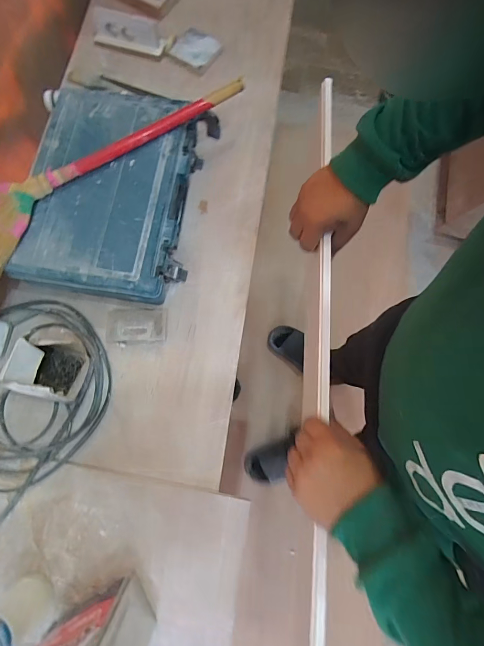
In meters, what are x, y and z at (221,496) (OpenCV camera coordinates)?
(-0.044, 0.330, 0.684)

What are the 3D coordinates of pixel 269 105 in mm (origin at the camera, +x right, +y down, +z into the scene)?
(72, -598, 903)

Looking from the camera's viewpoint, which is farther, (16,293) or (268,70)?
(268,70)

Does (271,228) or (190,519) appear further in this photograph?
(271,228)

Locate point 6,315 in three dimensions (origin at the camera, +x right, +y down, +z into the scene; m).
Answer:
(-0.522, -0.019, 0.710)

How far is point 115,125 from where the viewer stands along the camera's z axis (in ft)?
2.36

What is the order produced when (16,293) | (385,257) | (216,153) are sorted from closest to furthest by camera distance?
(16,293) → (216,153) → (385,257)

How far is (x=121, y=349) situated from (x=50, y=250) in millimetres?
252

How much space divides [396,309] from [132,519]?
2.088 feet

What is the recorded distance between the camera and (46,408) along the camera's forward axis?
73.7 cm

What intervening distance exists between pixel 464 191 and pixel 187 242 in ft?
2.93

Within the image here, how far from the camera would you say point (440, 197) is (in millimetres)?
1312

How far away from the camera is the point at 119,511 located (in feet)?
2.19

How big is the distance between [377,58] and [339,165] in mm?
1303

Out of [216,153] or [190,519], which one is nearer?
[190,519]

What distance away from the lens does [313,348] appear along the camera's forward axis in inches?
48.55

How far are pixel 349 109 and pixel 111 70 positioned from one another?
3.195ft

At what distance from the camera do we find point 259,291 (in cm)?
124.0

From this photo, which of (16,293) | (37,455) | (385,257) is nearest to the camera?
(37,455)

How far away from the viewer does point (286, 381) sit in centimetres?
128.3

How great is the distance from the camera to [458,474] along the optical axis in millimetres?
274

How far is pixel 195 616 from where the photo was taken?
647mm

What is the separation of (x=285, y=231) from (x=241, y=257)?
722 mm
